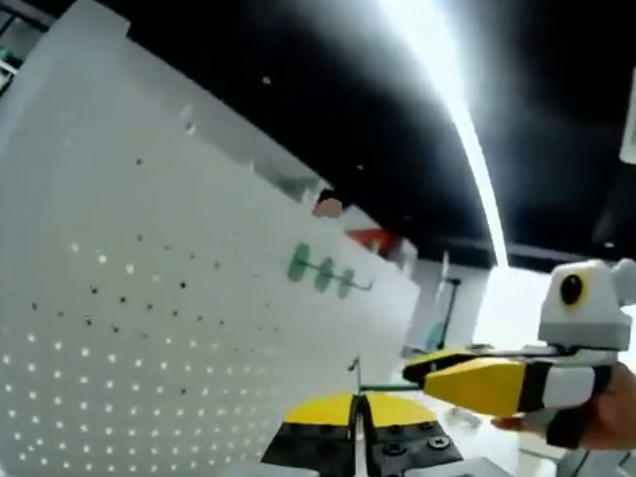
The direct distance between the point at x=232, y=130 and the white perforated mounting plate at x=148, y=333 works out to 3.1 m.
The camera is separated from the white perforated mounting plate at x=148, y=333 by 0.2 m.
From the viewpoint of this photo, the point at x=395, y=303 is 0.5 m away.
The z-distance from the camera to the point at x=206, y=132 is 2.7 m.
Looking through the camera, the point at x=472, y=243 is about 4.6 m away.
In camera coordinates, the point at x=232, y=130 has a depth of 2.9 m.
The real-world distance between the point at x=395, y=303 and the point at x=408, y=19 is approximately 1.9 m.
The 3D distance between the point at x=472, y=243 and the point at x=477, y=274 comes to 0.6 m.
